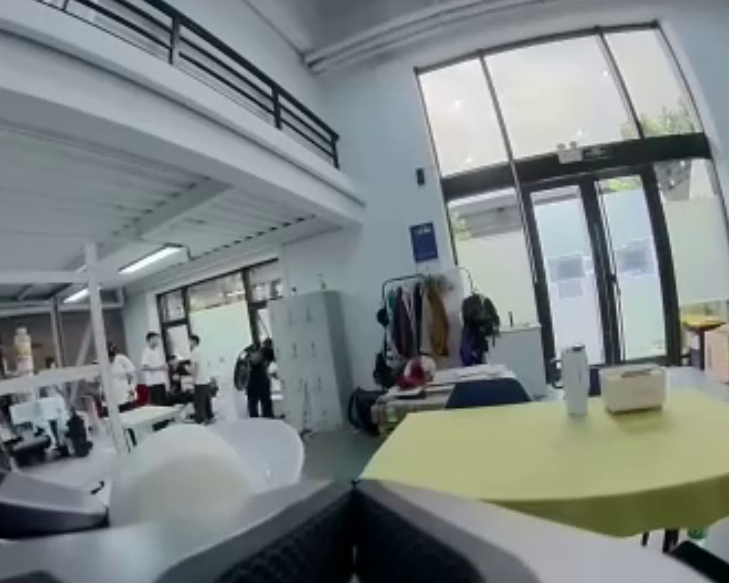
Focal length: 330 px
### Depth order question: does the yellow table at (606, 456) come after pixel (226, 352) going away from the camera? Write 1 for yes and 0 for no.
0

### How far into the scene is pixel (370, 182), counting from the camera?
431 centimetres

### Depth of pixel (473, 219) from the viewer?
405 centimetres

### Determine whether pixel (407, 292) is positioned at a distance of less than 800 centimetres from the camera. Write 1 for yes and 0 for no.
1

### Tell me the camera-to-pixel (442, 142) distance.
419 centimetres

